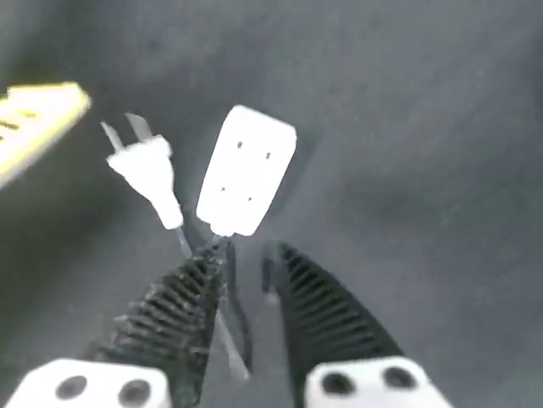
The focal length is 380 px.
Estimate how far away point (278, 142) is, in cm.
16.4
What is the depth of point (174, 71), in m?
0.161
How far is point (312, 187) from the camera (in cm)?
18.2
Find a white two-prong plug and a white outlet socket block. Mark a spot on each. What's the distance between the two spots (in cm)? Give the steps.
White two-prong plug: pixel (142, 161), depth ≈ 17.0 cm
White outlet socket block: pixel (255, 146), depth ≈ 16.4 cm
Offset in the image plane ≈ 5.0 cm
Depth offset = 17.0 - 16.4 = 0.6 cm
Straight-line distance = sqrt(offset in the image plane^2 + depth offset^2) = sqrt(5.0^2 + 0.6^2) = 5.0 cm
